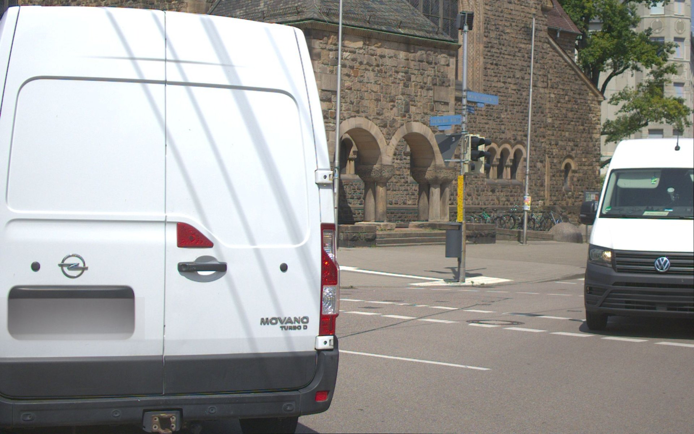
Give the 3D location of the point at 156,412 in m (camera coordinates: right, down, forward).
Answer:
(-0.93, 0.99, 6.15)

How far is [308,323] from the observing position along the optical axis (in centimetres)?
656

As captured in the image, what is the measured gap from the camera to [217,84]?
21.0 feet

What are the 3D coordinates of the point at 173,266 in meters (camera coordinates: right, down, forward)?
(-0.86, 0.27, 6.25)

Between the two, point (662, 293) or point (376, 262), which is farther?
point (376, 262)

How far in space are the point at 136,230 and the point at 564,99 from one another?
56.5m

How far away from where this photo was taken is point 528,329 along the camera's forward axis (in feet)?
51.0

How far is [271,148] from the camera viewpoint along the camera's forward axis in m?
6.49

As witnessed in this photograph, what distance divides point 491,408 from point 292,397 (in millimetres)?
3168

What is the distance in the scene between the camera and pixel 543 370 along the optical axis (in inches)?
453

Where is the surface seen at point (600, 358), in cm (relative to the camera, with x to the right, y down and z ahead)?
(262, 148, 1267)

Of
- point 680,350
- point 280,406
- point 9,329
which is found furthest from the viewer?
point 680,350

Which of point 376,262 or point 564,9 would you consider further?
point 564,9

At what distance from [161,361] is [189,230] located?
0.67m

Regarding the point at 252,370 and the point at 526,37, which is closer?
the point at 252,370

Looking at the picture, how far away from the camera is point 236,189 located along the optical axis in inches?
252

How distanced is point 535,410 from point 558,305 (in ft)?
34.5

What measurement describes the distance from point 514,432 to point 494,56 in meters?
47.8

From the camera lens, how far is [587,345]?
13840 mm

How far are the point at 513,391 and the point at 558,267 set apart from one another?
20161 mm

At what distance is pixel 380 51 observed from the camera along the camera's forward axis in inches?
1541

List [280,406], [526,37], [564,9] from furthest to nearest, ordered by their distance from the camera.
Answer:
[564,9] > [526,37] > [280,406]

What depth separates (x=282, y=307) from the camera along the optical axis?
6451mm
